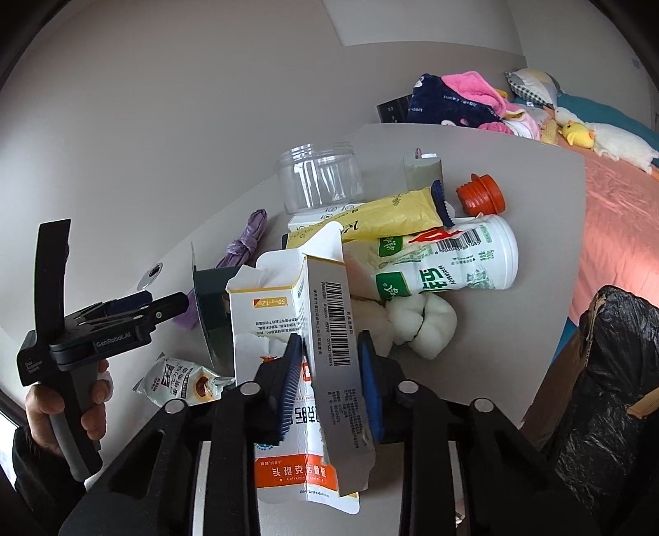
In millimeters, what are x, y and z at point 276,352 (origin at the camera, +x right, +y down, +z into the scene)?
(-27, 38, 123)

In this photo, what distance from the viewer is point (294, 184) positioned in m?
0.232

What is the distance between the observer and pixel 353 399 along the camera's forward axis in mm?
93

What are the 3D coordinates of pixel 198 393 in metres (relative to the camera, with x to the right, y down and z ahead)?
(-0.092, 0.081, 0.145)

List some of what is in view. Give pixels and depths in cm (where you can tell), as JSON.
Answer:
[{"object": "grey tube", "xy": [422, 169], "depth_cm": 17.4}, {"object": "white-green bottle", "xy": [449, 260], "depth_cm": 12.8}, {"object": "carton", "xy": [610, 371]}, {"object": "bed", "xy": [618, 215]}, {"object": "yellow packet", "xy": [379, 219], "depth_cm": 16.4}, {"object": "torn white-and-orange medicine box", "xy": [313, 330], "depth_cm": 9.9}]

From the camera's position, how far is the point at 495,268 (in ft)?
0.387

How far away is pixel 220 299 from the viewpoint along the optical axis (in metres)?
0.179

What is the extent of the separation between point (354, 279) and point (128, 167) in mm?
419

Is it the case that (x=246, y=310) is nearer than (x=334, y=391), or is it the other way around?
(x=334, y=391)

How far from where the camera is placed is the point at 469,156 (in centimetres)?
27.9

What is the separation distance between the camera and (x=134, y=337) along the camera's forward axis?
0.130m

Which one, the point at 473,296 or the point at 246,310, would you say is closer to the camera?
the point at 246,310

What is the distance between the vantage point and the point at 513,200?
0.194 m

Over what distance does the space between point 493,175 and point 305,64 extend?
434 millimetres

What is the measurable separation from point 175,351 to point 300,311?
0.166 metres

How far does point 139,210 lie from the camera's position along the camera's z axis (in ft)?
1.092

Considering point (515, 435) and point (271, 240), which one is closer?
point (515, 435)
